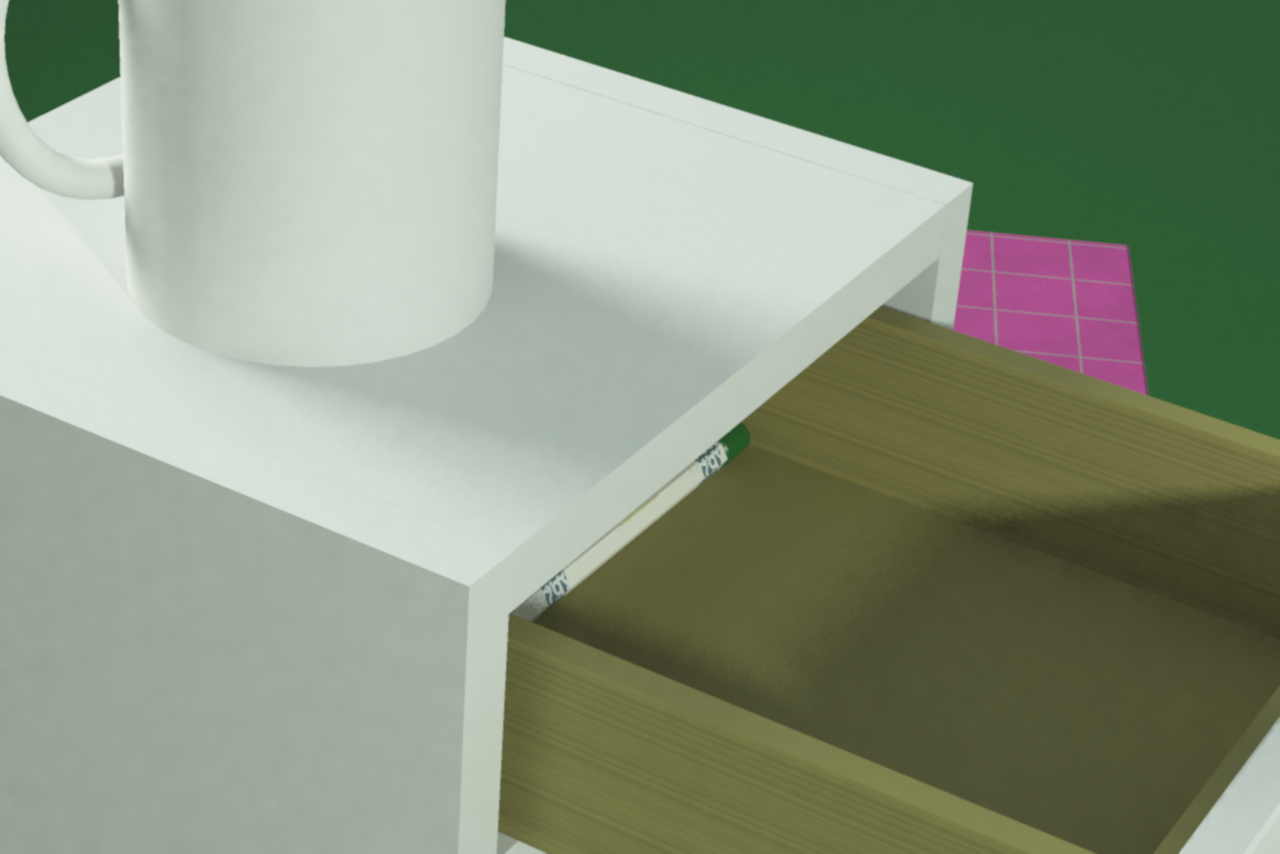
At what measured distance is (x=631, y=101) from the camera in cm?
82.6

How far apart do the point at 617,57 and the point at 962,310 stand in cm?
222.8

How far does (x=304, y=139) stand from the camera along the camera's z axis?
65.9 centimetres

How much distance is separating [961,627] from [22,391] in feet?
0.811

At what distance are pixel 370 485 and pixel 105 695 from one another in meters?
0.096

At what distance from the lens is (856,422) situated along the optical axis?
806 millimetres

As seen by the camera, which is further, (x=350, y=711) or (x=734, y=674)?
(x=734, y=674)

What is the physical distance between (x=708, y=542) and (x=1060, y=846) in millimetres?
203

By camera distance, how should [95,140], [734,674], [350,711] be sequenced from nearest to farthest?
[350,711]
[734,674]
[95,140]

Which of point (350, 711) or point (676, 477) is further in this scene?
point (676, 477)

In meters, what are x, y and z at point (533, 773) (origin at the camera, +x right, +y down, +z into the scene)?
(-0.024, 0.078, 0.666)

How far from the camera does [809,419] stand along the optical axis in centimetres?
81.5

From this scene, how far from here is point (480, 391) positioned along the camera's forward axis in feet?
2.246

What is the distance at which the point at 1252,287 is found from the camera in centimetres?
340.0

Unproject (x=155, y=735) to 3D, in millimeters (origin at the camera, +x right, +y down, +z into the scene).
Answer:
(-113, 72, 690)

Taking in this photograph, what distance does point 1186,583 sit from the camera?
77.1 cm

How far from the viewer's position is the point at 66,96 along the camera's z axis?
3.633m

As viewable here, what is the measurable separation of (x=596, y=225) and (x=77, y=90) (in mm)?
2991

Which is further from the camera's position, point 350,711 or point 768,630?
point 768,630

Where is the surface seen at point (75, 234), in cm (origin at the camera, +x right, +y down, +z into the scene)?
(-14.1, -4.8, 73.8)

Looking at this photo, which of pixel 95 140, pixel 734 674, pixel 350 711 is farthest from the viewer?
pixel 95 140

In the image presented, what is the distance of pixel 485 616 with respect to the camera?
24.62 inches
